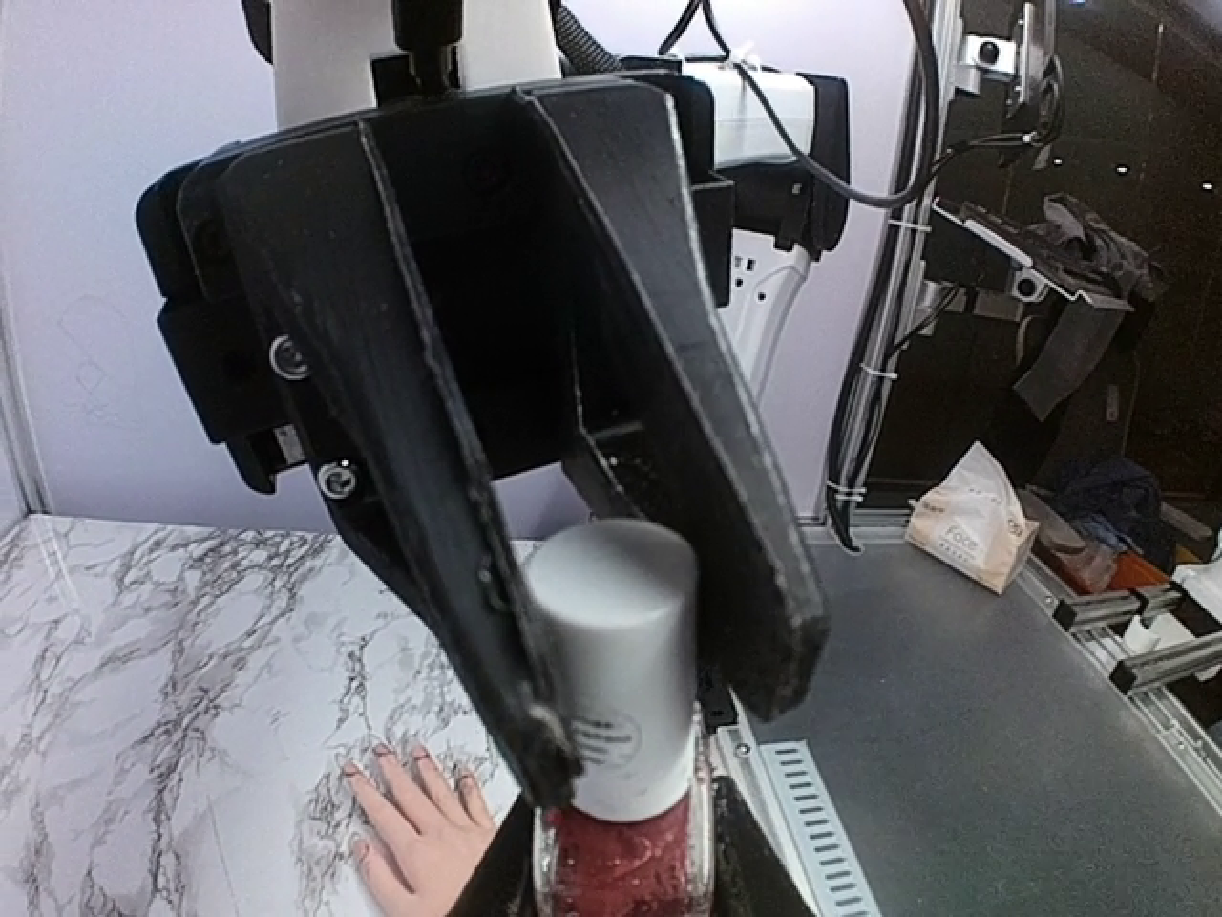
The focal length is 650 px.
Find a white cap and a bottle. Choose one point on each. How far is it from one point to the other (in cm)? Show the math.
White cap: pixel (613, 583), depth ≈ 5.7 cm
Bottle: pixel (625, 851), depth ≈ 6.2 cm
Difference in the image plane ≈ 3.2 cm
Depth difference = 6.2 - 5.7 = 0.5 cm
Straight-line distance = √(difference in the image plane² + depth difference²) = √(3.2² + 0.5²) = 3.2 cm
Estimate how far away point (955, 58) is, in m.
0.50
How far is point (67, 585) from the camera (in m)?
0.47
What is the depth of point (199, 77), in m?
0.45
